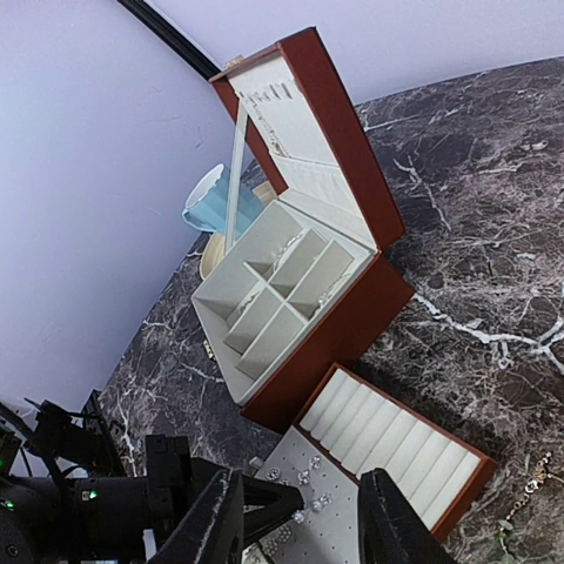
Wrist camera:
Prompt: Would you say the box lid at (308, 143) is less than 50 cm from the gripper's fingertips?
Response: Yes.

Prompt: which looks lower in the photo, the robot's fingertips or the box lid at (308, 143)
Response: The robot's fingertips.

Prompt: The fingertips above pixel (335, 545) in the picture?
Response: Yes.

